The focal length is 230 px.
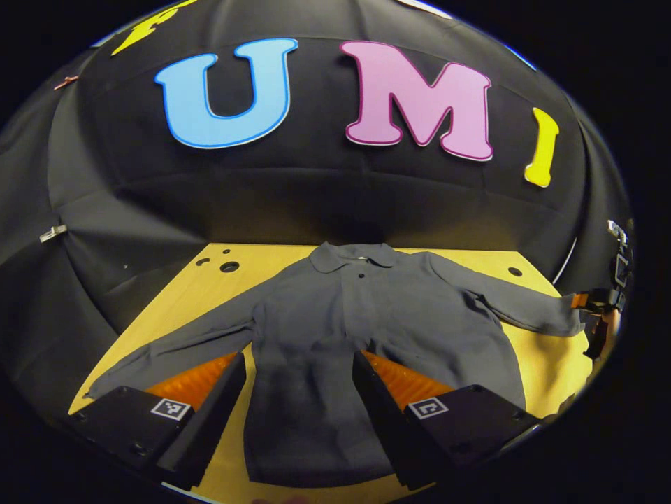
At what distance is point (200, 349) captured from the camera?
29.0 centimetres

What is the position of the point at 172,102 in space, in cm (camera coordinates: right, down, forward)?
(-34.0, -39.4, 29.1)

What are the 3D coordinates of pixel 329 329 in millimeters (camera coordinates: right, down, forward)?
(-6, 146, 355)

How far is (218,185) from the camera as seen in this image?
0.47 meters

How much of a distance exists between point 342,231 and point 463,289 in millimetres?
348

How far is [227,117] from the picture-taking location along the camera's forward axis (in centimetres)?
34.6

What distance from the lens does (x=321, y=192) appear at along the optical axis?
499 millimetres

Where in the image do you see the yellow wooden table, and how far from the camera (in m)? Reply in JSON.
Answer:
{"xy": [179, 287], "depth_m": 0.451}

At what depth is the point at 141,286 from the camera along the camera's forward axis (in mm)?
537

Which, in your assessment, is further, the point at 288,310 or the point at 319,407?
the point at 288,310

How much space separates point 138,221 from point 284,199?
48.4cm

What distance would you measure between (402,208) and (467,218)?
0.21 metres

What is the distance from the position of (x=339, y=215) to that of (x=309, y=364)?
397mm

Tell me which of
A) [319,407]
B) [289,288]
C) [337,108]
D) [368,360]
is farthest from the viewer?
[289,288]

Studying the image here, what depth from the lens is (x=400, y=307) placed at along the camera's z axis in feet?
1.32

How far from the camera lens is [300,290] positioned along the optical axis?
0.46m

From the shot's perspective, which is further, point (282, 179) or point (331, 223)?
point (331, 223)

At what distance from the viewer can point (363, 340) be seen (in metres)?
0.32

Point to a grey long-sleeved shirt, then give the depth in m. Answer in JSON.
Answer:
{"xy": [340, 329], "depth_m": 0.353}
